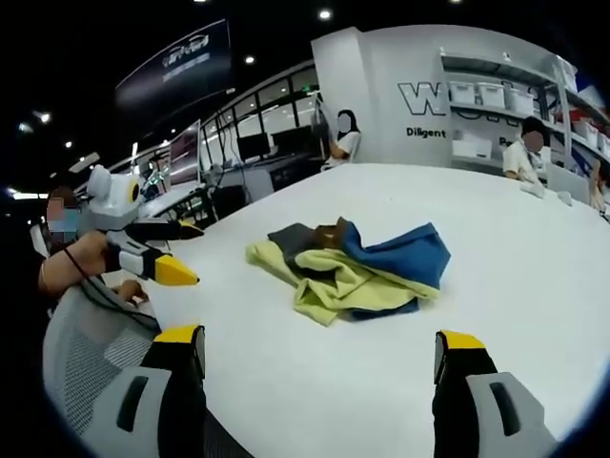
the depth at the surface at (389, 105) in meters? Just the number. 2.07
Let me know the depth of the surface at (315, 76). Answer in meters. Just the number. 2.70
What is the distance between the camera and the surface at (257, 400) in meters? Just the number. 0.14
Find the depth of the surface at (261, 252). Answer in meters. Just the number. 0.34
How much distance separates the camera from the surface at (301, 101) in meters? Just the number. 3.09
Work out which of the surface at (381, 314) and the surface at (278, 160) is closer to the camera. surface at (381, 314)
